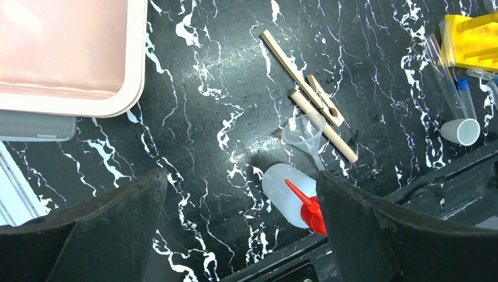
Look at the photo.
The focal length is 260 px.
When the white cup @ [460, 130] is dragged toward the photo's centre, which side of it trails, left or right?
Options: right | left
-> right
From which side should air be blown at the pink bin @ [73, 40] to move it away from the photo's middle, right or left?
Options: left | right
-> right
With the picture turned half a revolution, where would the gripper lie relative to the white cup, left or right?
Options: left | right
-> right
